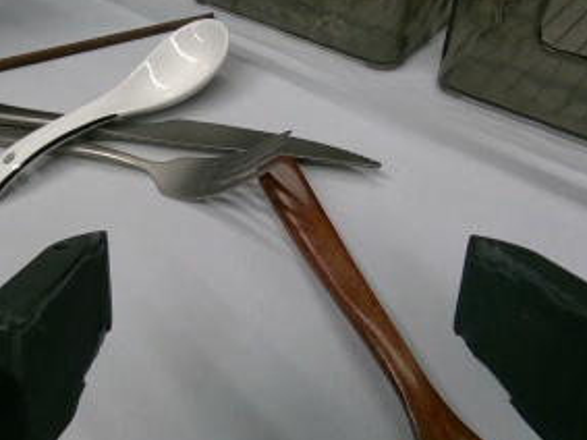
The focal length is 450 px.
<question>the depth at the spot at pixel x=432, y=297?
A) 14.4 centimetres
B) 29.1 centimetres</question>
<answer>A) 14.4 centimetres</answer>
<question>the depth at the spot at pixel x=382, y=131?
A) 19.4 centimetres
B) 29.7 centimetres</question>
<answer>A) 19.4 centimetres</answer>
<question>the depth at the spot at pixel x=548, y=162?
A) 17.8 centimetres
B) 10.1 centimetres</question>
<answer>A) 17.8 centimetres</answer>
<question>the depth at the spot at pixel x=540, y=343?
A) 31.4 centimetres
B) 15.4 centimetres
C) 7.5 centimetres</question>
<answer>C) 7.5 centimetres</answer>
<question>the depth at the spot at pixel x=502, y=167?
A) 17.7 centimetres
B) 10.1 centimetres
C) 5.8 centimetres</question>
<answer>A) 17.7 centimetres</answer>
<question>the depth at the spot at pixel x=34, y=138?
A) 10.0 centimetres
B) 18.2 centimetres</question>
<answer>B) 18.2 centimetres</answer>
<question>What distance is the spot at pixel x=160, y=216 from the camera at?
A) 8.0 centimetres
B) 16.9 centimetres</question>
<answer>B) 16.9 centimetres</answer>
